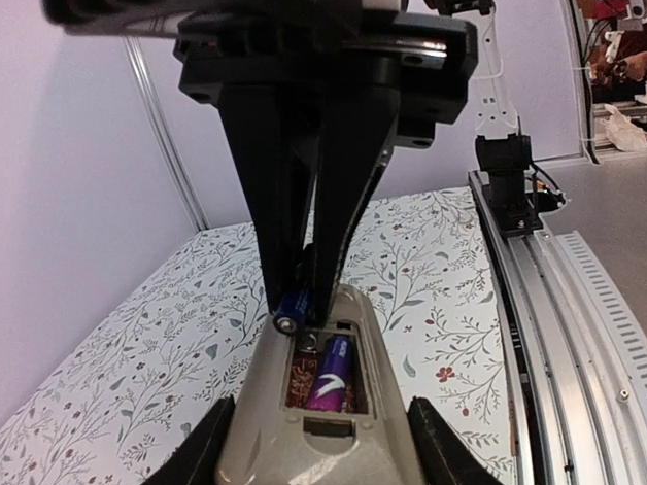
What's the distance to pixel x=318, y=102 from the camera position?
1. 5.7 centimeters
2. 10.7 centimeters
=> 2
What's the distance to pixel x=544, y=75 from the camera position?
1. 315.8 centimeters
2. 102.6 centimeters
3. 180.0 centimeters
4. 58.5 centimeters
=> 4
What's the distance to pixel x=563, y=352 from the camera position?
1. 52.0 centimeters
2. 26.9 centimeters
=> 2
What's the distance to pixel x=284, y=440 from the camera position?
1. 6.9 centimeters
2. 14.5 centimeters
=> 1
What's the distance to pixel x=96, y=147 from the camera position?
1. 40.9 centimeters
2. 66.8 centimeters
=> 2
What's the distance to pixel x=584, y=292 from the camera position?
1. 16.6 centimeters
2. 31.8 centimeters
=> 2
